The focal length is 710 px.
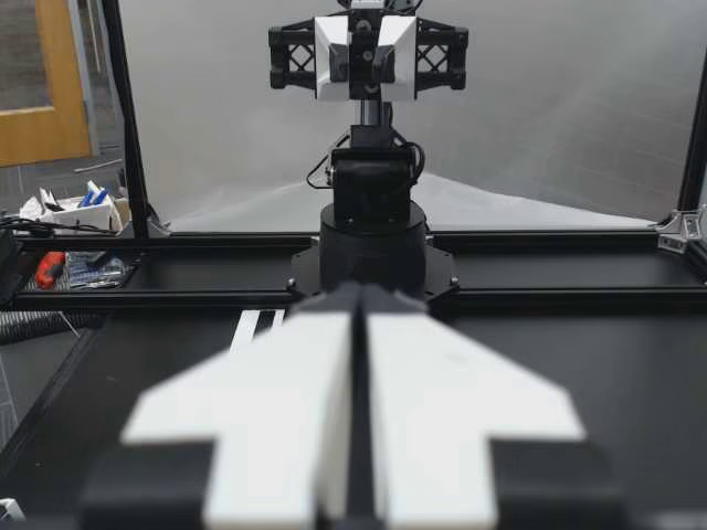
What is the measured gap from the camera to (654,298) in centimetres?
74.2

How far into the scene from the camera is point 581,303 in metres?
0.745

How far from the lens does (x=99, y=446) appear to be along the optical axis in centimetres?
56.6

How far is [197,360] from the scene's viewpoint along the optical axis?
67.3 centimetres

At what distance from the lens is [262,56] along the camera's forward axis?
947 millimetres

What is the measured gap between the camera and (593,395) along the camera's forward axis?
603mm

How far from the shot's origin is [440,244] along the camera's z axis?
34.97 inches

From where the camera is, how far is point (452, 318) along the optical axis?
2.387ft
